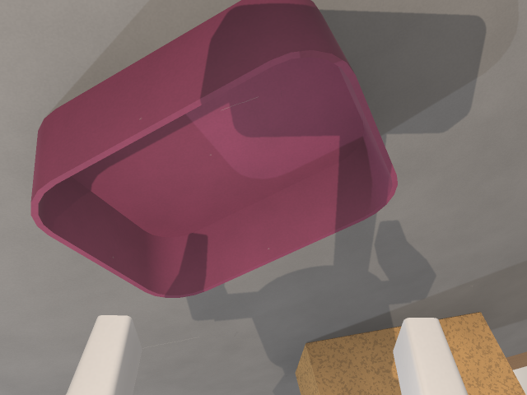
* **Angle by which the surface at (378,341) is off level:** 90°
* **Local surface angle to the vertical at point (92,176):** 90°
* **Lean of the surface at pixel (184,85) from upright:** 0°
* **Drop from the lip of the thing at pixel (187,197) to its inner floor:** 3 centimetres
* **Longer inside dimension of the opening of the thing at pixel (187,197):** 10 centimetres
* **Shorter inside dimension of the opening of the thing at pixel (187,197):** 8 centimetres
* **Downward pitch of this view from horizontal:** 38°
